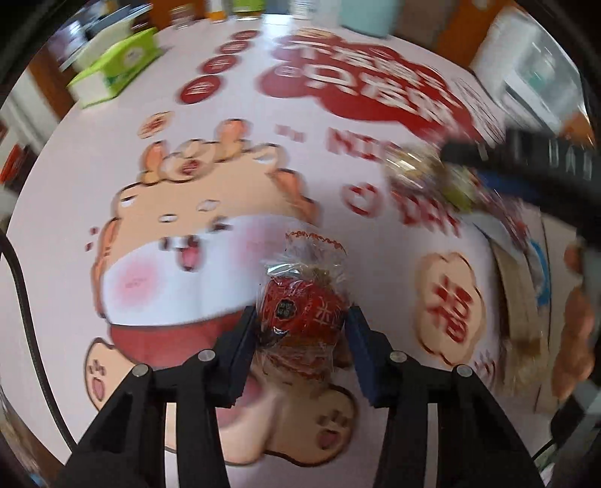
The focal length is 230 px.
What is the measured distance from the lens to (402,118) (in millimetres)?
201

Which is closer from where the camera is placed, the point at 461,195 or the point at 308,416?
the point at 308,416

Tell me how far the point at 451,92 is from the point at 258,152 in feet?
1.20

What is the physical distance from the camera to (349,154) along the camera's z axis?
6.84 inches

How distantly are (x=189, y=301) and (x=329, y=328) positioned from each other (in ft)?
0.28

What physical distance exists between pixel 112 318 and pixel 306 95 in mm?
259

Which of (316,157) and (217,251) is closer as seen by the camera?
(217,251)

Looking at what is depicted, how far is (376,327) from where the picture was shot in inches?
5.33

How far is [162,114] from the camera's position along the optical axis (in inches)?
6.86

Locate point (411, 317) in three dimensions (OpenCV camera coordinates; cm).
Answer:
(7.6, 4.3, 13.9)

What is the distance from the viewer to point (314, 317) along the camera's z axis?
10.0 centimetres

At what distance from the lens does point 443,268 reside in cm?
15.3

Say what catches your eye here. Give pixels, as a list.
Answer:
- pink printed tablecloth (68, 180)

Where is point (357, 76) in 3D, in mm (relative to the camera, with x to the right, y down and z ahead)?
(73, -225, 221)

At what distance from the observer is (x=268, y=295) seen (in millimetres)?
109

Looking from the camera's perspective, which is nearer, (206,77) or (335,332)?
(335,332)

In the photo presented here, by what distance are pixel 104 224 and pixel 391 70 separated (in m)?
0.40

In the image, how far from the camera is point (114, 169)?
5.95 inches
